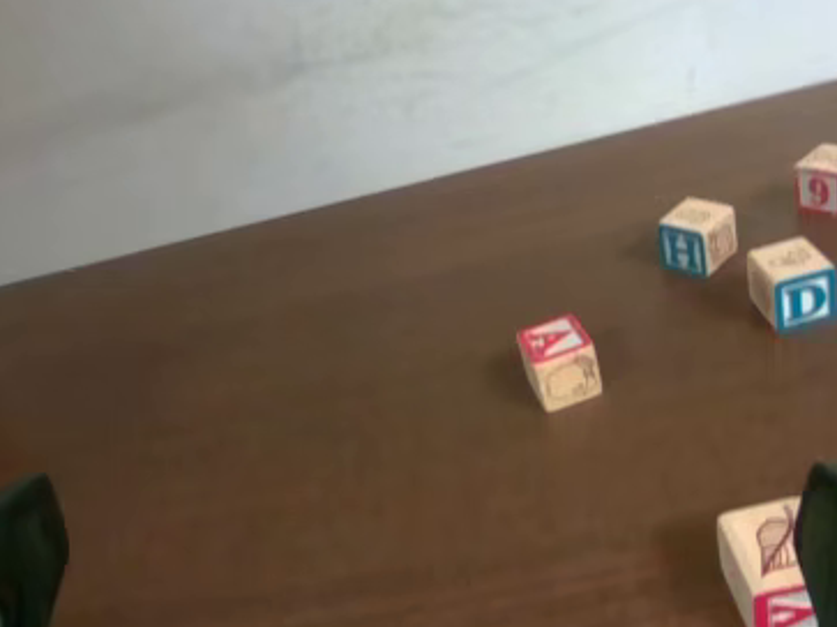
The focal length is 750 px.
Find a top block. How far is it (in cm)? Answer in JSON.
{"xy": [835, 180], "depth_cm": 42.0}
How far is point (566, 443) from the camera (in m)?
0.34
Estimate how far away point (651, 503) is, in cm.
30.0
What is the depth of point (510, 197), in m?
0.57
